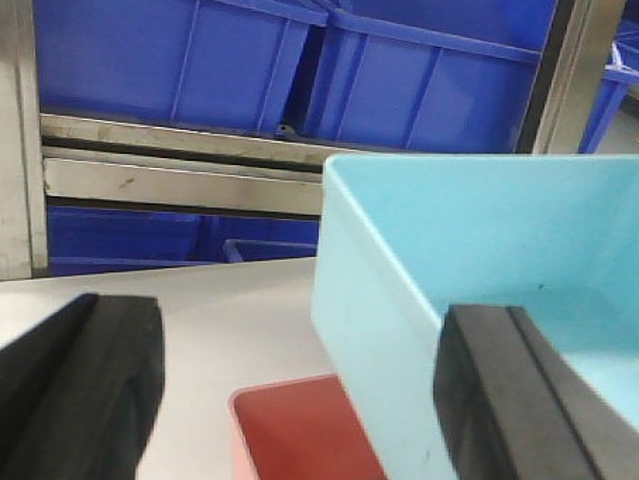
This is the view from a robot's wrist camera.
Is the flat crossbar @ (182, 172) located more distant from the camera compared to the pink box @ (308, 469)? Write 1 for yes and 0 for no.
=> 1
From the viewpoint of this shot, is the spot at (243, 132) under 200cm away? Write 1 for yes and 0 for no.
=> 1
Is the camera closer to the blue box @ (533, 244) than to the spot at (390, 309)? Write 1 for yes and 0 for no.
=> 0
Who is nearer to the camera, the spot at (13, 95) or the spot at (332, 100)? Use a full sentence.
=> The nearer to the camera, of the spot at (13, 95) and the spot at (332, 100), is the spot at (13, 95).
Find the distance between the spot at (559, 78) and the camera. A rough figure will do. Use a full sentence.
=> The spot at (559, 78) is at a depth of 82cm.
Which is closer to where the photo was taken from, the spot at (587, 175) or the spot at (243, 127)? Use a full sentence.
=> Out of the spot at (587, 175) and the spot at (243, 127), closest to the camera is the spot at (587, 175).
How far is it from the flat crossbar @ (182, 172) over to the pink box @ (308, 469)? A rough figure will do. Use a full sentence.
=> The flat crossbar @ (182, 172) and the pink box @ (308, 469) are 33cm apart.
